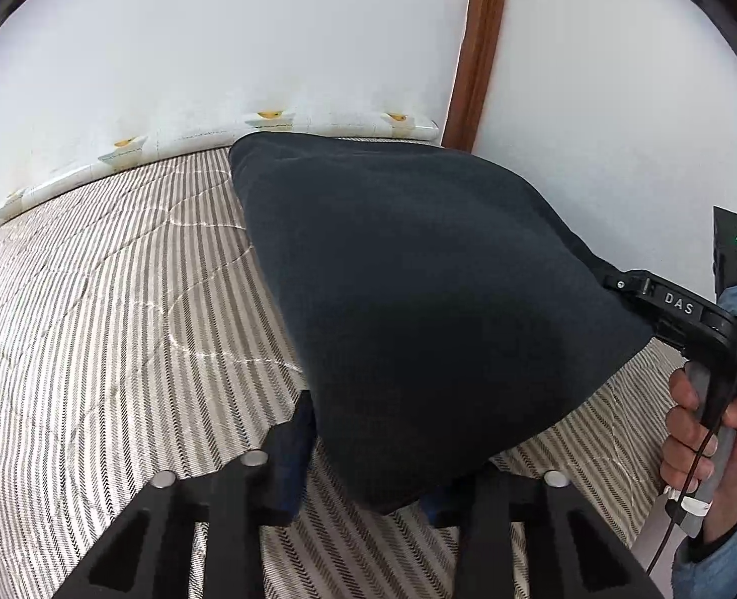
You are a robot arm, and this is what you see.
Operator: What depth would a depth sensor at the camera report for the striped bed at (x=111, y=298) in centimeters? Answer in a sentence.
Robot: The striped bed at (x=111, y=298) sits about 14 cm away.
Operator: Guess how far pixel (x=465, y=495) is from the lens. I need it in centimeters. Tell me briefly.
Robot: Approximately 7 cm.
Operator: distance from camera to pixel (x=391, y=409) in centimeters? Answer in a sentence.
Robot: That's 8 cm.
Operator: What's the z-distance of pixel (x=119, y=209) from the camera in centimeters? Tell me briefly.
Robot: 22 cm, roughly.
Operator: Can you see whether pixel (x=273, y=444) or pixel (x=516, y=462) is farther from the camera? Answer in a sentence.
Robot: Pixel (x=516, y=462) is the farther one.
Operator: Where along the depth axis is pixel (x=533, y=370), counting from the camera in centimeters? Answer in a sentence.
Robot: That's 9 cm.
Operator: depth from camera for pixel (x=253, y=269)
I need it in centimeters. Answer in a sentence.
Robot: It's about 18 cm away.
